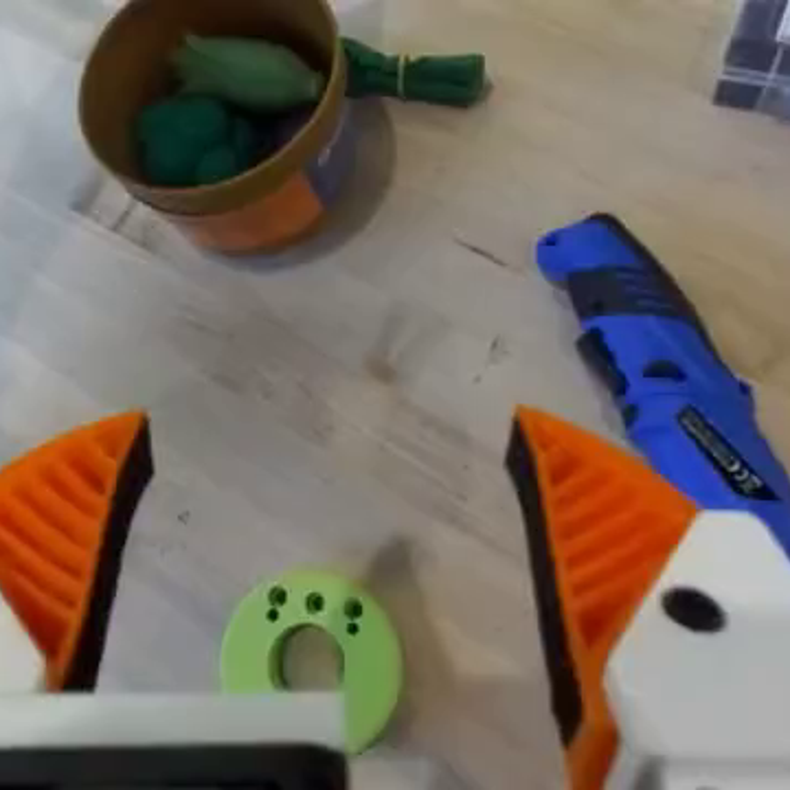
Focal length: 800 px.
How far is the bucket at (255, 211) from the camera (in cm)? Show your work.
Actual span ≈ 13.9 cm
Edges: (82, 127), (350, 127)
Span in the image = 350 - 82 = 268 px
Depth = focal length × actual span / span in the image = 800 × 13.9 / 268 = 41.5 cm
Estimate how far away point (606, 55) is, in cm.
44.6
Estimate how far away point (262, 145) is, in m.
0.442
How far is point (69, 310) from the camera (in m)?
0.495
